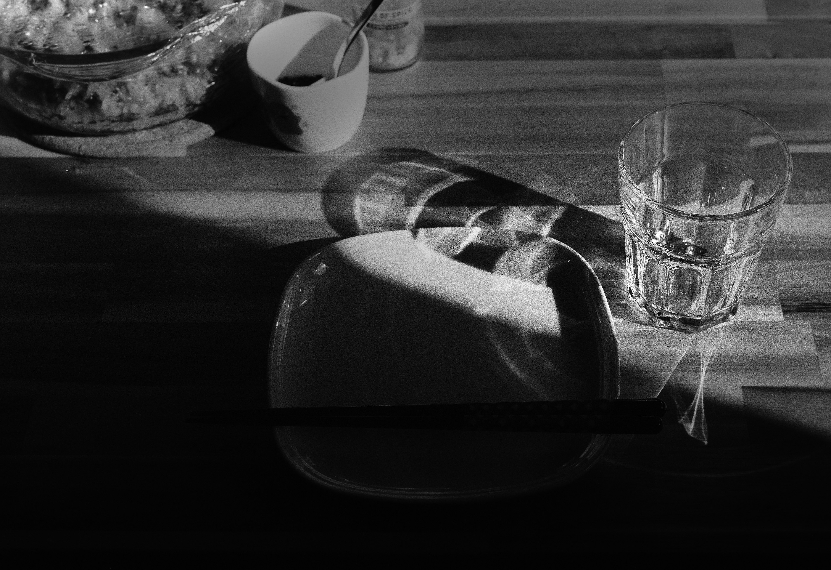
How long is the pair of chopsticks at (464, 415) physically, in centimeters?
21.8 centimeters or so.
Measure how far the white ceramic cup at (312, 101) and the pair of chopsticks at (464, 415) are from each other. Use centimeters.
Around 20.3 centimeters, point to point.
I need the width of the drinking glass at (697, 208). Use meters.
Probably around 0.080 meters.
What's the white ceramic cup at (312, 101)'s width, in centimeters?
About 6.4 centimeters.
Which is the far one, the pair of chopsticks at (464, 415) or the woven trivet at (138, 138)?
Farther: the woven trivet
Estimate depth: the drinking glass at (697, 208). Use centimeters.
Approximately 61.3 centimeters.
